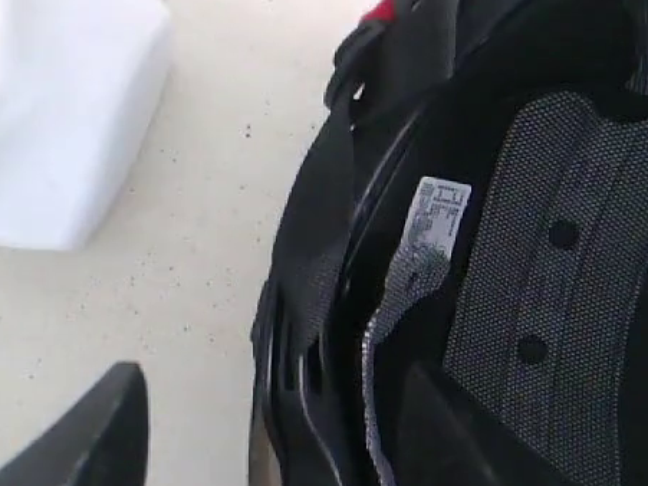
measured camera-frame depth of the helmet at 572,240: 12.3 inches.
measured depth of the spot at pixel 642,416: 12.0 inches.
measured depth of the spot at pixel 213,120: 13.9 inches.
